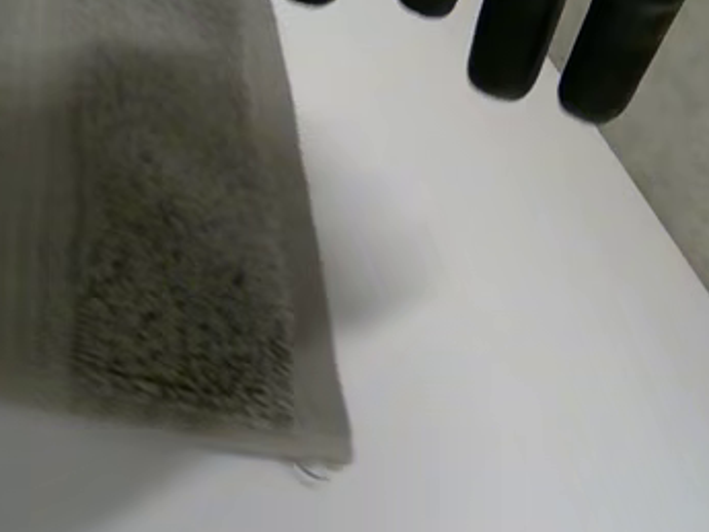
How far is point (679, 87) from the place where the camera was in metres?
0.529

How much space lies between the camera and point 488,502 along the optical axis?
0.804 ft

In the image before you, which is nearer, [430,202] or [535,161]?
[430,202]

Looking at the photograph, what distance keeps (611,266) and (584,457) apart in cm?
15.6

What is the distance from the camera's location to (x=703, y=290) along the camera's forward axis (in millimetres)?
537

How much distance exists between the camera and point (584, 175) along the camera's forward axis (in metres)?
0.480

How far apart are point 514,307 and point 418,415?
0.335ft

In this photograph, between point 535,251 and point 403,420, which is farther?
point 535,251

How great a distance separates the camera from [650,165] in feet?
1.788

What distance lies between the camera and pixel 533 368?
12.35 inches

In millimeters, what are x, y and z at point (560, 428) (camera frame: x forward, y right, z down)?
(303, 74, 59)

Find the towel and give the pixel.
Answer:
(148, 181)

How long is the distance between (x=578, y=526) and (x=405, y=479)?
0.081 metres

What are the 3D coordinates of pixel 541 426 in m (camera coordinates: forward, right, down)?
(0.294, 0.066, 0.057)

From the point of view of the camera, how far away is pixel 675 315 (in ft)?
1.529

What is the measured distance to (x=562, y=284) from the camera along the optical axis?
1.236ft

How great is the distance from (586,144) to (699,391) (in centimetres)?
16.7

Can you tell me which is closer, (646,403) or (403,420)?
(403,420)
